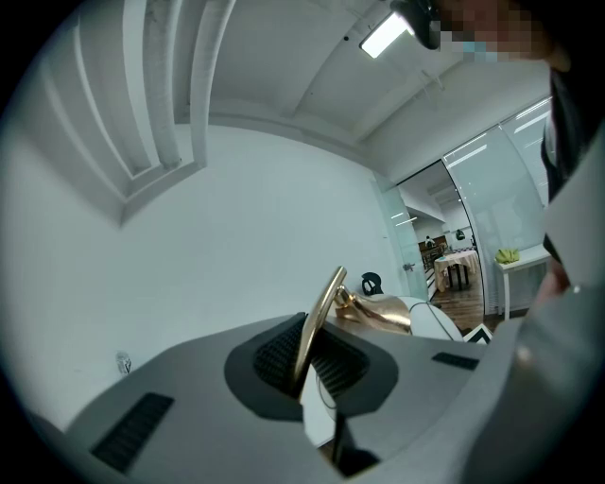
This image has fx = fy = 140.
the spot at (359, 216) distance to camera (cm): 137.5
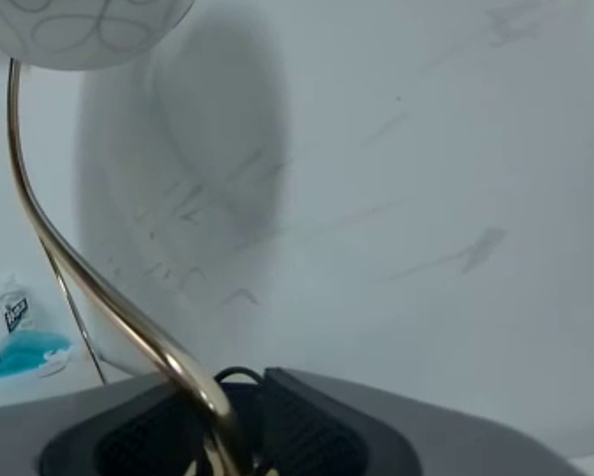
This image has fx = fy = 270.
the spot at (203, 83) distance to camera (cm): 15.6
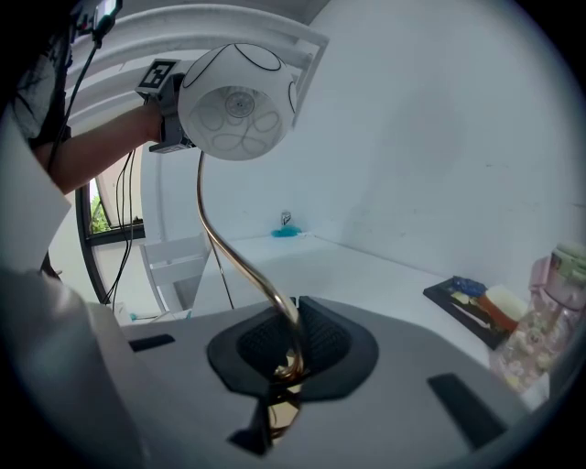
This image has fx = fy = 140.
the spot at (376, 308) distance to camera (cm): 22.9
